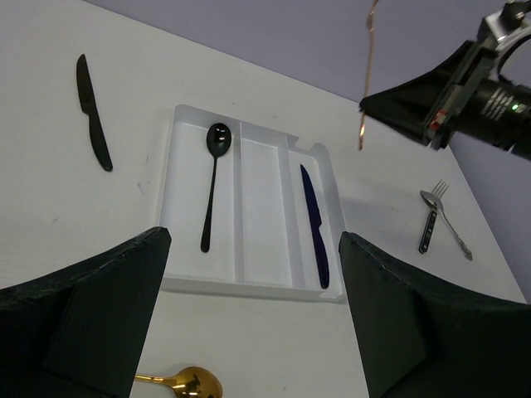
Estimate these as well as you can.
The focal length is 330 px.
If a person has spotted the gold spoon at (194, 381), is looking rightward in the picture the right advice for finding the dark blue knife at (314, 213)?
Yes
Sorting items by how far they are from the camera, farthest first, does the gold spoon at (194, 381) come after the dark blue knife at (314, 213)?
Yes
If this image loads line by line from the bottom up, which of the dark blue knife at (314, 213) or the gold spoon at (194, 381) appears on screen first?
The gold spoon
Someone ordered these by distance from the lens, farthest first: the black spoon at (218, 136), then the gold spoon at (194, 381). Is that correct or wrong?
Correct
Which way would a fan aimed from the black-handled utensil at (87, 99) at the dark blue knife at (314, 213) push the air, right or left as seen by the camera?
Right
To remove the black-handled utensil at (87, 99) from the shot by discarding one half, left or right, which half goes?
Left
